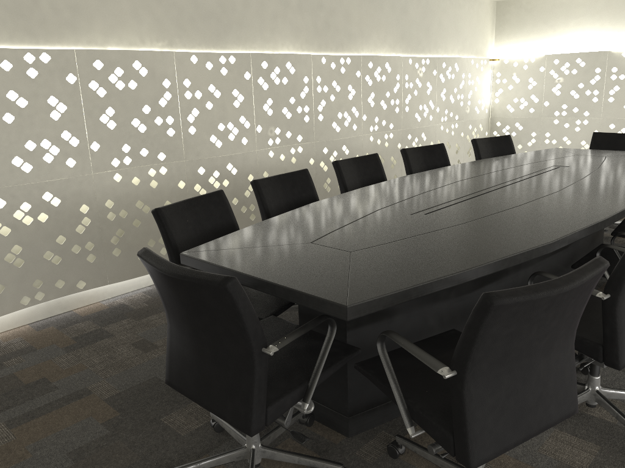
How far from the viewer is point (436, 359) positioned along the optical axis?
1.27 metres

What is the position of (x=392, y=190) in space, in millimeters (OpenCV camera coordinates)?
(403, -221, 2737)

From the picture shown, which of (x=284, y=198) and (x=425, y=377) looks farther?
(x=284, y=198)

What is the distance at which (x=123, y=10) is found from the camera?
3024 millimetres

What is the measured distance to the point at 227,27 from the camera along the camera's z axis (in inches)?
139

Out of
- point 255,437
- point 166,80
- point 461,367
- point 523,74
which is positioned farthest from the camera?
point 523,74

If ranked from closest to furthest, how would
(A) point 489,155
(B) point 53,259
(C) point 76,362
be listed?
(C) point 76,362 → (B) point 53,259 → (A) point 489,155

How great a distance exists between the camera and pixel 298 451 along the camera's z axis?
1.81 m

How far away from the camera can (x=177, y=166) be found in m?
3.37

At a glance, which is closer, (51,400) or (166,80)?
(51,400)

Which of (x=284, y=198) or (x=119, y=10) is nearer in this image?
(x=284, y=198)

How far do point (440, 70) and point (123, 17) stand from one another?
3320mm

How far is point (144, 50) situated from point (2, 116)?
898 millimetres

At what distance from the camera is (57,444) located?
6.23 ft

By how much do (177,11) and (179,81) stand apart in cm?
42

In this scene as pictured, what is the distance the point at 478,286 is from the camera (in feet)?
6.89

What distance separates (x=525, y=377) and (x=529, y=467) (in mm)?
596

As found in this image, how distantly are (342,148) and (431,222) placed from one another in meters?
2.46

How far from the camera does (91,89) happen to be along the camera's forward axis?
2.90 metres

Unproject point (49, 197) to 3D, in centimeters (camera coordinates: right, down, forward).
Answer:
(-141, -19, 289)

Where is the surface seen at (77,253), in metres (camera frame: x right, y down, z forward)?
(-1.30, 0.11, 2.99)

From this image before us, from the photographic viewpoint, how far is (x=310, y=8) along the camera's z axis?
4044 mm

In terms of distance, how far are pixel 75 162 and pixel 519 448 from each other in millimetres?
2553
